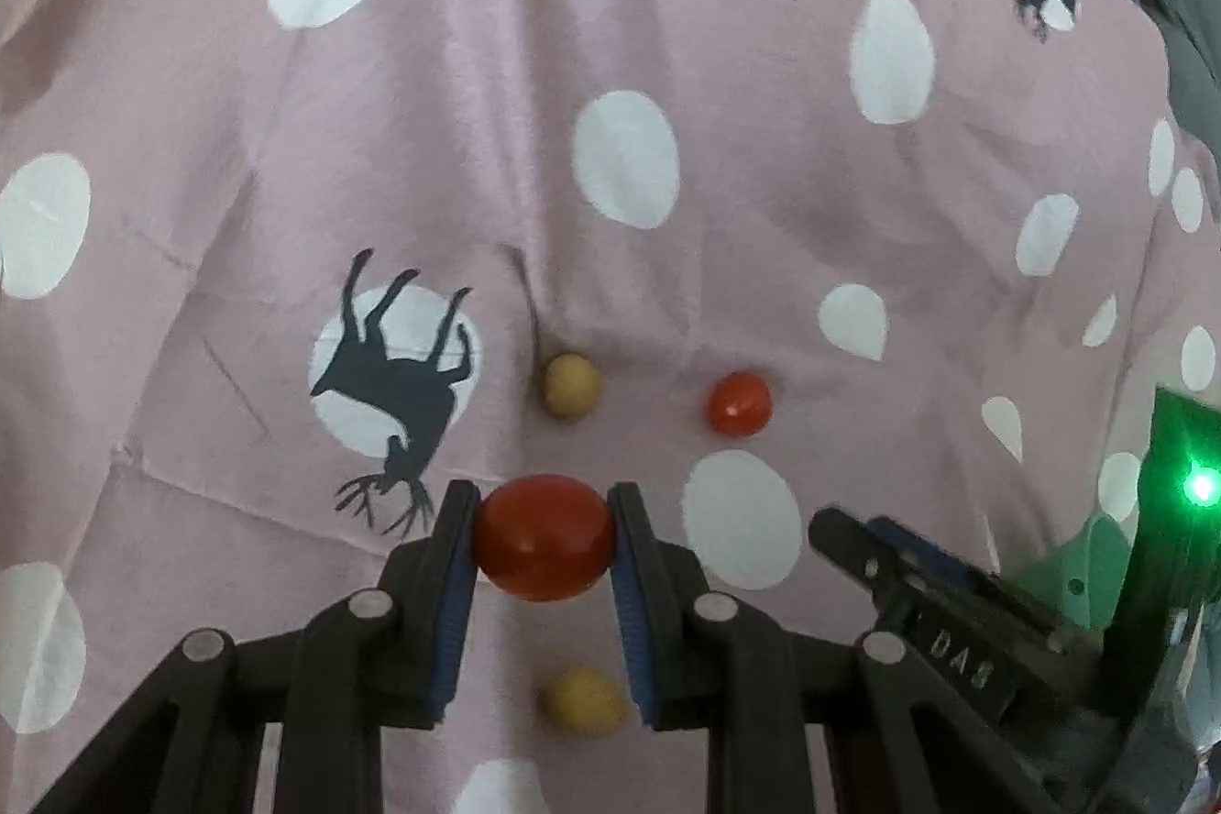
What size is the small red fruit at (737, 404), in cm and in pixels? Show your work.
Actual span ~ 3.1 cm
Edges: (731, 373), (744, 438)
Apparent span = sqrt((744 - 731)**2 + (438 - 373)**2) = 66 px
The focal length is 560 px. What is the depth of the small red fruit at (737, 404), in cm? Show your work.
Distance = focal length * actual span / apparent span = 560 * 3.1 / 66 = 26.3 cm
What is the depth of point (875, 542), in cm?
15.8
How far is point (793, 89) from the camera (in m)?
0.24
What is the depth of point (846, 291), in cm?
32.6
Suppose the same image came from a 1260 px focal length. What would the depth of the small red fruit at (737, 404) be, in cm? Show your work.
Distance = focal length * actual span / apparent span = 1260 * 3.1 / 66 = 59.2 cm
